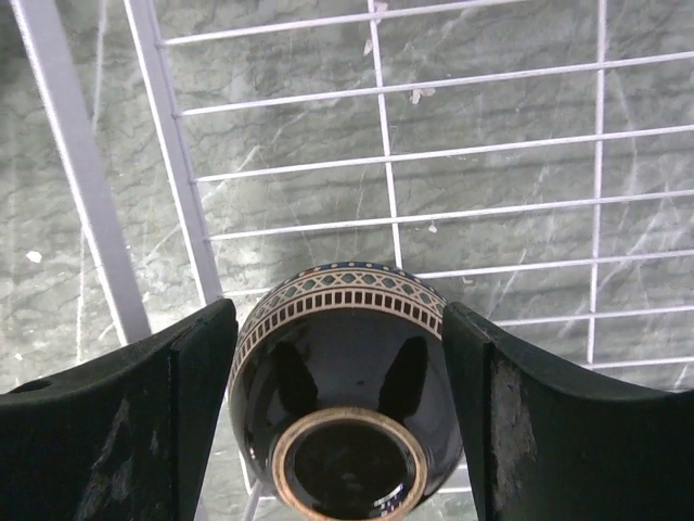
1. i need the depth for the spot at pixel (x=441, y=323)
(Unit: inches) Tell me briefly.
The depth of the spot at pixel (x=441, y=323) is 6.6 in.
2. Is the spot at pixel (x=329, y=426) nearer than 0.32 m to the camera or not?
yes
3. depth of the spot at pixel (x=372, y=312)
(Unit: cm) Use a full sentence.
In this image, the depth of the spot at pixel (x=372, y=312) is roughly 15.6 cm.
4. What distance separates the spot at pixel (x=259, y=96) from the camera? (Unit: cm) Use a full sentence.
In this image, the depth of the spot at pixel (x=259, y=96) is roughly 21.0 cm.
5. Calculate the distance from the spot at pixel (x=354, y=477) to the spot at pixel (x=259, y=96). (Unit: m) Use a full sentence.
The actual distance between the spot at pixel (x=354, y=477) and the spot at pixel (x=259, y=96) is close to 0.174 m.
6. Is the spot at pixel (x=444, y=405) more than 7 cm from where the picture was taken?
yes
